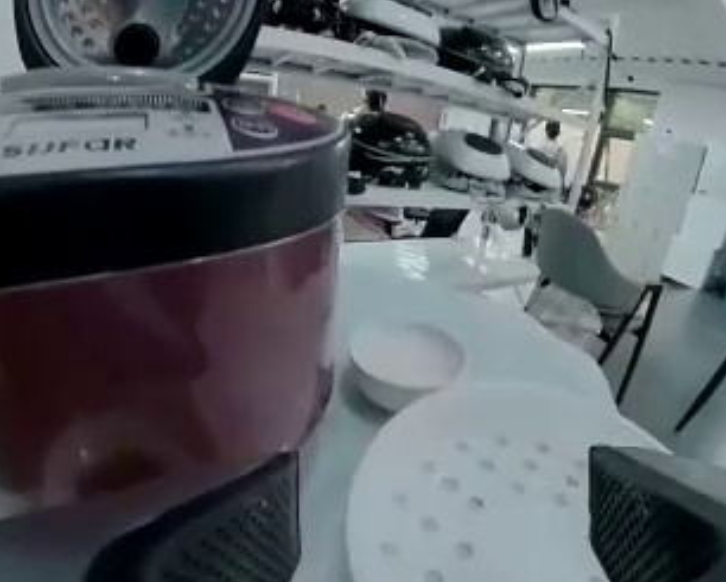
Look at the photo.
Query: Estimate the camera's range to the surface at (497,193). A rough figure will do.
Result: approximately 136 centimeters
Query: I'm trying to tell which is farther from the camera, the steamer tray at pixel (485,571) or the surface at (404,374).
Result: the surface at (404,374)
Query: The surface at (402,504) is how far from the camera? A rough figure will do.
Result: approximately 21 centimeters
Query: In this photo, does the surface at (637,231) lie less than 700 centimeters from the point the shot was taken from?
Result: yes
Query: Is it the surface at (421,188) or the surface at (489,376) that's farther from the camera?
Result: the surface at (421,188)
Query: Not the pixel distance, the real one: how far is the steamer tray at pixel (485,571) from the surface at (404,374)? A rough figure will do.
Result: approximately 15 centimeters
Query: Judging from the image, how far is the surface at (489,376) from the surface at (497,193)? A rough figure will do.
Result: approximately 120 centimeters
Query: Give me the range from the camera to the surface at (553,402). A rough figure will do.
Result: approximately 25 centimeters
